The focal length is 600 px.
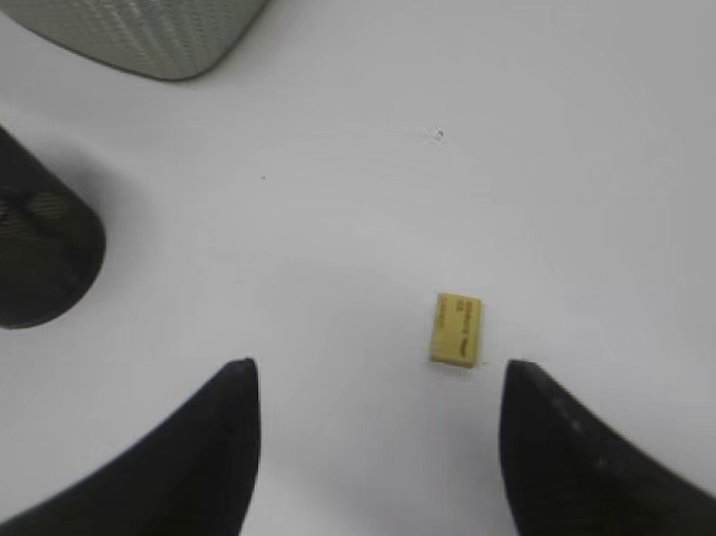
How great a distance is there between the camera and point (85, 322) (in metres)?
0.32

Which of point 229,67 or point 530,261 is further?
point 229,67

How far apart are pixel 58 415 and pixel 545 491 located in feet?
0.89

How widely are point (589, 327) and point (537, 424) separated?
0.21 meters

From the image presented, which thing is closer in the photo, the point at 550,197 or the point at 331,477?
the point at 331,477

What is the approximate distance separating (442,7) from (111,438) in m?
0.31

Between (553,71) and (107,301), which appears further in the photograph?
(553,71)

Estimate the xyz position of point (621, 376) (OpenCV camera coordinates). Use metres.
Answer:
(0.122, 0.050, 0.281)

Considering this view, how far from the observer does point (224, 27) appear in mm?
354

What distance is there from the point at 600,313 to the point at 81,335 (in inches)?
10.22

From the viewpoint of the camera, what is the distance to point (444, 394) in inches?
11.25

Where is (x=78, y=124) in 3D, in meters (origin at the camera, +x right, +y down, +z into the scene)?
(-0.167, -0.087, 0.363)

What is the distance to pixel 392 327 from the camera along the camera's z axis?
0.30 m

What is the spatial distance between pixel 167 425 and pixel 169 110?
30.5 centimetres

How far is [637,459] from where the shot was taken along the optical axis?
0.08 meters

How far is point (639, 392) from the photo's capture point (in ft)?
0.91

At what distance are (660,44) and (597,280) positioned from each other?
155 mm

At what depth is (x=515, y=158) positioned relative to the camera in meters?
0.33

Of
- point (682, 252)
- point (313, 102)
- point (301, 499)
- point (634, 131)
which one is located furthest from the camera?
point (313, 102)

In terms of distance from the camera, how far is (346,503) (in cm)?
27.3

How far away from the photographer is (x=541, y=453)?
9.6cm

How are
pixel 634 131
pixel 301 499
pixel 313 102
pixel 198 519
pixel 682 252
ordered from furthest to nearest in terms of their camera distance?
pixel 313 102, pixel 634 131, pixel 682 252, pixel 301 499, pixel 198 519

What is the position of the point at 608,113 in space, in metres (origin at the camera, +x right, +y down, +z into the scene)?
(0.140, -0.086, 0.333)
